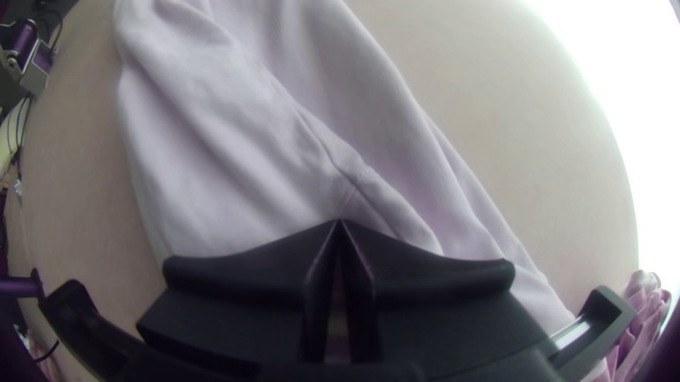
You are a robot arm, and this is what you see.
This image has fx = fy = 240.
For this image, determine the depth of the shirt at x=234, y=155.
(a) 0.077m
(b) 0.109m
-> b
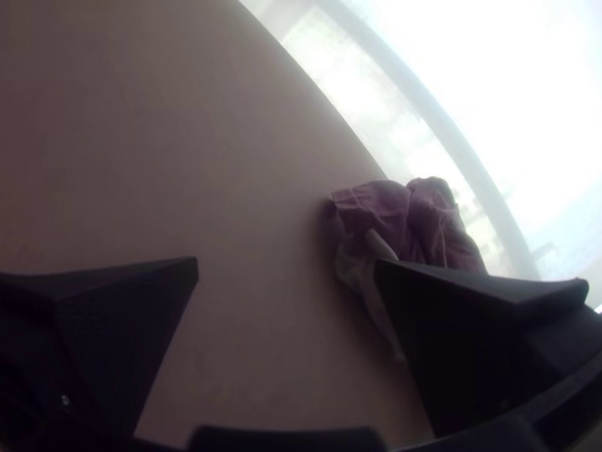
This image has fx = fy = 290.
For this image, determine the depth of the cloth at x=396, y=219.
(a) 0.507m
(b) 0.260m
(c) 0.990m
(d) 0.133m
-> b
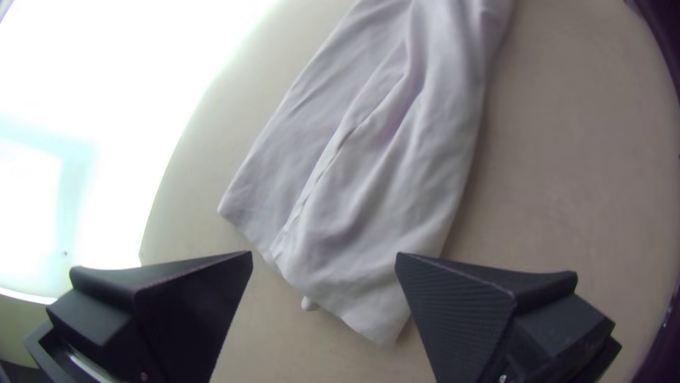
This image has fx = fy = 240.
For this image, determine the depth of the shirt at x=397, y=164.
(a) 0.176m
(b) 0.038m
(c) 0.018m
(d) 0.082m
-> a
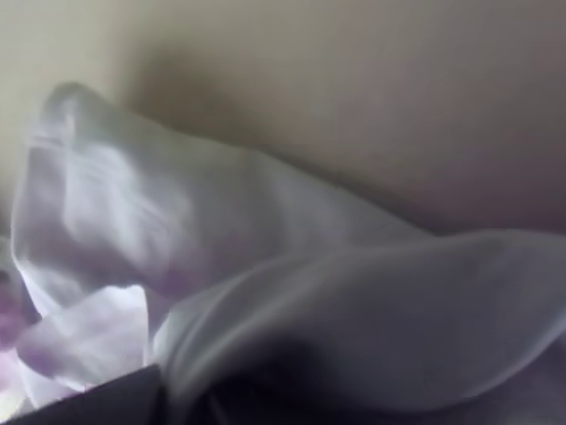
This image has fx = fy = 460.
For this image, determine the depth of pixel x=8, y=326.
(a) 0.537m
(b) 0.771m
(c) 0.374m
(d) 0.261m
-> d
